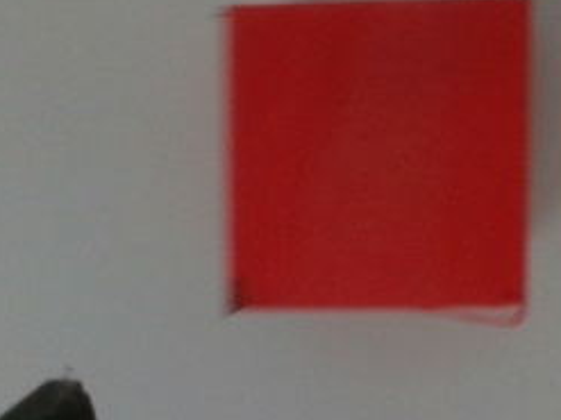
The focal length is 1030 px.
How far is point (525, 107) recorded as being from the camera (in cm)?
16.3

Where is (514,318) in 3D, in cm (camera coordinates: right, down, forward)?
(5.0, 2.3, 21.8)

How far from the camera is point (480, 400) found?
224 mm

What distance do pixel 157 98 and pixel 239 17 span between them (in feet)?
0.192

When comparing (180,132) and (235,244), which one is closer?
(235,244)

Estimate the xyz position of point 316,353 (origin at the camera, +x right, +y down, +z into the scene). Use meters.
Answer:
(0.008, 0.032, 0.227)

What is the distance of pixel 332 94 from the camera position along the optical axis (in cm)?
16.7

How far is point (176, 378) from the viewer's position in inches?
9.13

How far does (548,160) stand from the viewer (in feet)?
0.705

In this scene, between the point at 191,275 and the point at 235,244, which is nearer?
the point at 235,244

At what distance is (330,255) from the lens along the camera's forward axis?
0.170 meters

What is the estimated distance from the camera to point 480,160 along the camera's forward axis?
0.542 feet

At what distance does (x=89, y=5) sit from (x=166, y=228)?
0.165 feet

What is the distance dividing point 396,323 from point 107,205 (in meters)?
0.068

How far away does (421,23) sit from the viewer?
16.4 centimetres

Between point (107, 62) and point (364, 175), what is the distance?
80 mm

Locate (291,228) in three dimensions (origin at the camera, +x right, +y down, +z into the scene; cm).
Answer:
(0.2, 0.3, 17.1)

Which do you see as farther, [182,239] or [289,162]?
[182,239]

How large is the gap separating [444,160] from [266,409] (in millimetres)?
88

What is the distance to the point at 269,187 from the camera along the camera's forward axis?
17.1 cm

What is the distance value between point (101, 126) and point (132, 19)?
0.024 meters
